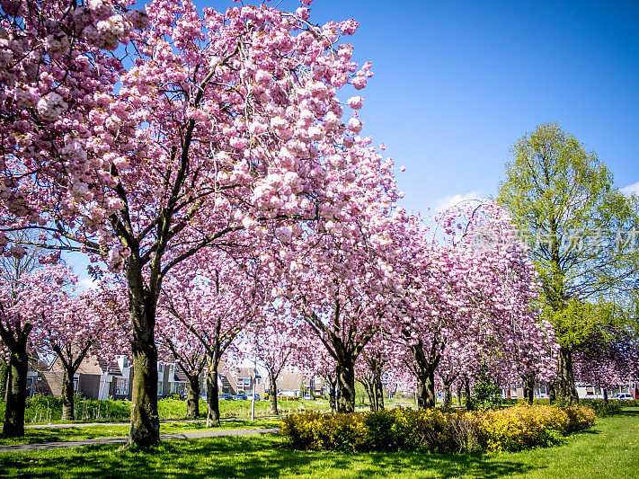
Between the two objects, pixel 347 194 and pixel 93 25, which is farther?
pixel 347 194

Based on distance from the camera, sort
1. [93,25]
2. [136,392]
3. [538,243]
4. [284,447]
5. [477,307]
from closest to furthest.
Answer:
1. [93,25]
2. [136,392]
3. [284,447]
4. [477,307]
5. [538,243]

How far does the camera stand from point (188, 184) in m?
11.5

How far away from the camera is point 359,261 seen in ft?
31.6

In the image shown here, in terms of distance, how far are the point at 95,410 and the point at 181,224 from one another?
96.3ft

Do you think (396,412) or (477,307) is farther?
(477,307)

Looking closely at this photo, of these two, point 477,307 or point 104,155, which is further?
point 477,307

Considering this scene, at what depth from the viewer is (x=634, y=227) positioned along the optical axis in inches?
914

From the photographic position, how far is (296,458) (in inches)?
395

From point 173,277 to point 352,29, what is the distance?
50.3ft

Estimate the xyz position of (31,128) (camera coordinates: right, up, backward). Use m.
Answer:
(-4.78, 1.84, -6.55)

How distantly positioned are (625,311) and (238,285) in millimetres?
19527

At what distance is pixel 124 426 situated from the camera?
22.9 metres

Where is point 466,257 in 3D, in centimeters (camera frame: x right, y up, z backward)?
(597, -73, -1634)

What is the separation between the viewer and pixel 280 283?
1398 centimetres

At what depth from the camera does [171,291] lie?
20.7m

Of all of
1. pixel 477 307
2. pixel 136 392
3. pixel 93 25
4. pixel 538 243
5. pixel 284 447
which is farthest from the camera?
pixel 538 243

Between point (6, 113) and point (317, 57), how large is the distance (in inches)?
206

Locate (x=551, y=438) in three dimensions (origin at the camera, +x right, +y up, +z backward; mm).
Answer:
(7874, -6752, -13743)

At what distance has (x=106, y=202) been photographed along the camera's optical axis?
752 cm

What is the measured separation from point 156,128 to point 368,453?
1070 cm

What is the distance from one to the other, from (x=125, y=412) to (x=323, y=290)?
28.2m

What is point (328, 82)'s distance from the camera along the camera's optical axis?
752 centimetres
